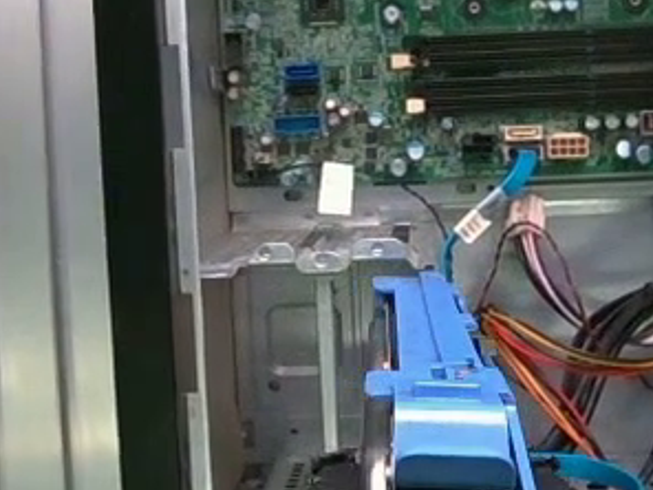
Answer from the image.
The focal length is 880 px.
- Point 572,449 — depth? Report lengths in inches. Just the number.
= 14.4
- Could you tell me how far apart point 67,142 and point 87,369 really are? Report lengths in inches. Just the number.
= 4.6
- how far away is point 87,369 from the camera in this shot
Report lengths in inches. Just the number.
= 18.0
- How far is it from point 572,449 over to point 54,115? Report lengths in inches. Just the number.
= 11.5
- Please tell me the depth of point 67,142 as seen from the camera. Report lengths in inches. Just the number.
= 17.5
